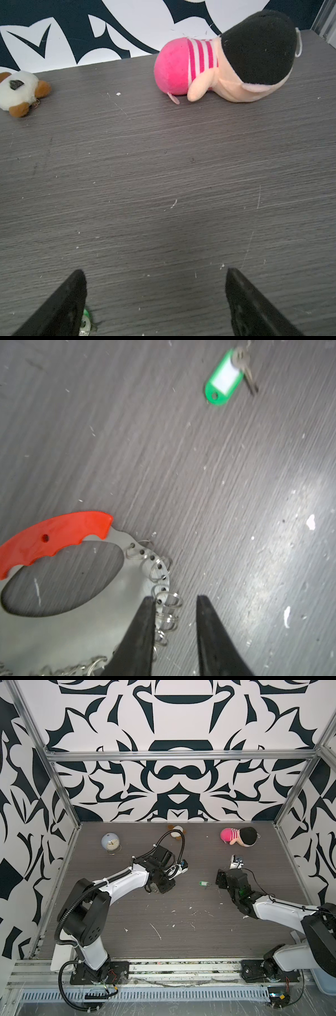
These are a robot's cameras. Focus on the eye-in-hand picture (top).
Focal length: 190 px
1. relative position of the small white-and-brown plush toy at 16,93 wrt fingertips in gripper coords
22.1 centimetres left / 5.5 centimetres up / 26.2 centimetres forward
